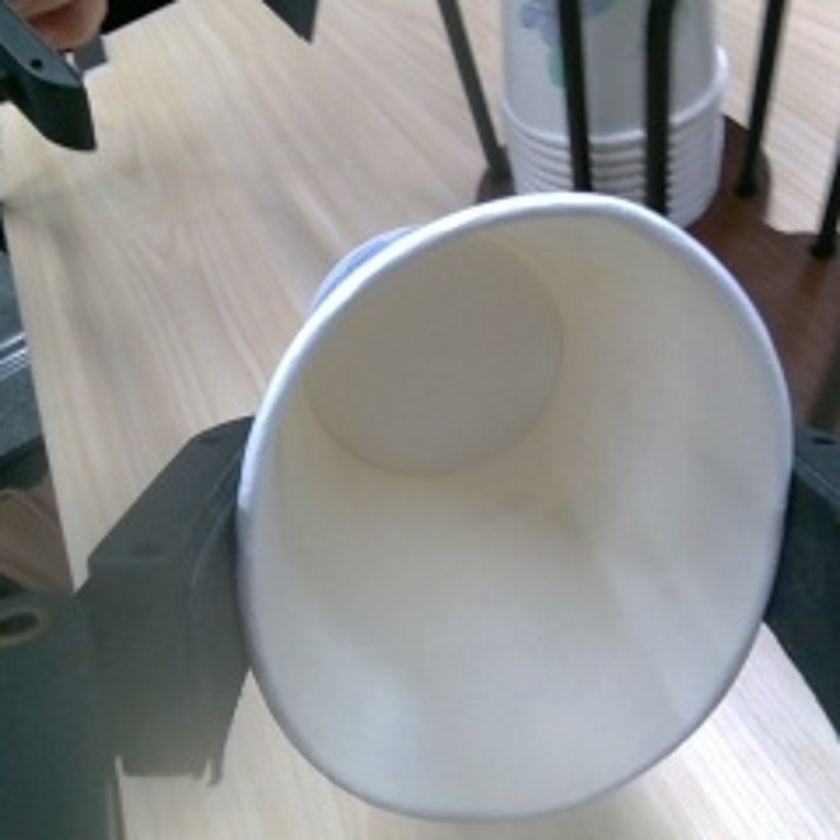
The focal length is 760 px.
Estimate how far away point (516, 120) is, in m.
0.242
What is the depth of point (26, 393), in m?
1.287
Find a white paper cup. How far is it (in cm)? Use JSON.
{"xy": [519, 456], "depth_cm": 16.1}
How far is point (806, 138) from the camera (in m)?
0.289
